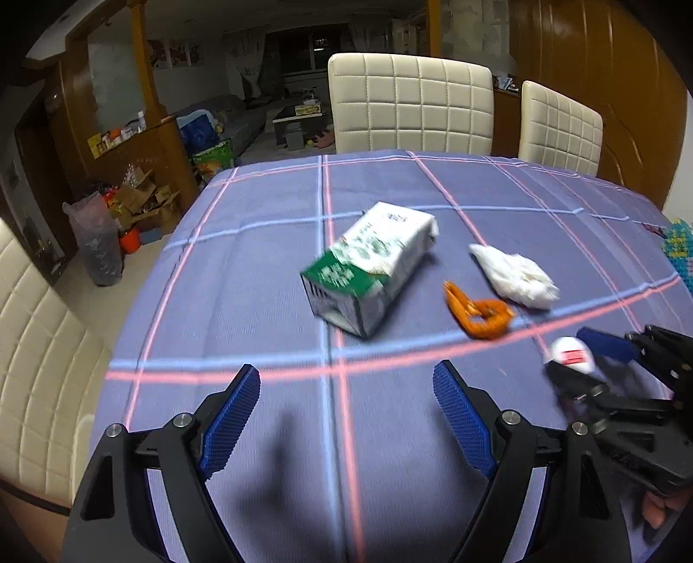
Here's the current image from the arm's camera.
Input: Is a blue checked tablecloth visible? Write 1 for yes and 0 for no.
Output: 1
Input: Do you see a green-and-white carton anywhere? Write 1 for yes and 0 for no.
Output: 1
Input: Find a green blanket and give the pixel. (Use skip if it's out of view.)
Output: skip
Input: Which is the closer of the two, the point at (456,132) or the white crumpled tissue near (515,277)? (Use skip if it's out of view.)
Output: The white crumpled tissue near (515,277).
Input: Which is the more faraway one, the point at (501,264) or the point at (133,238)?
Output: The point at (133,238).
